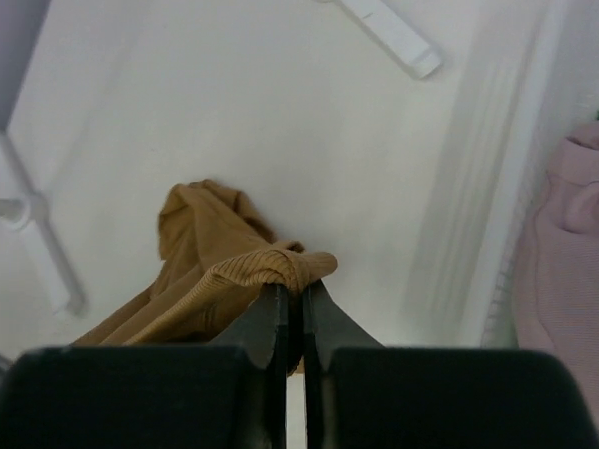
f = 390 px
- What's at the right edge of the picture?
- A pink piece of fabric
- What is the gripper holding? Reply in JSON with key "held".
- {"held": "brown cloth"}
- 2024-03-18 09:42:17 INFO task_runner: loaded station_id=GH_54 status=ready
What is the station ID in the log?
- GH_54
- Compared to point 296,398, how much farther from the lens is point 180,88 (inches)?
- It's 16.2 in farther away.
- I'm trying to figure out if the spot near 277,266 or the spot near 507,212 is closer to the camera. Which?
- Closer: the spot near 277,266
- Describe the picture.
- A dark gripper pinches a brown piece of fabric with a ribbed edge above a pale surface, with white plastic-looking parts at the left and top and pink fabric on the right.
